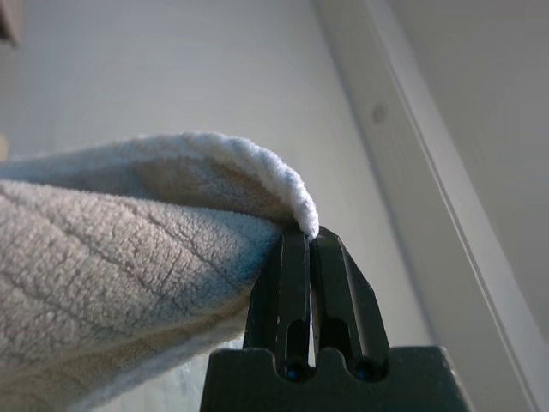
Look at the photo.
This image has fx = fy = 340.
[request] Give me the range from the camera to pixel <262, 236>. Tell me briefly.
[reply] Depth: 0.109 m.
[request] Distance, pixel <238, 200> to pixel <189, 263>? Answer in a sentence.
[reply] That's roughly 0.026 m.
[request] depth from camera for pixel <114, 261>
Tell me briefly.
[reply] About 0.094 m from the camera.
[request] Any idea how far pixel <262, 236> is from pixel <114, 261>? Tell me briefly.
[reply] Close to 0.044 m.
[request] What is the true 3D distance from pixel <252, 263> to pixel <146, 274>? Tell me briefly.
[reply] Looks like 0.032 m.
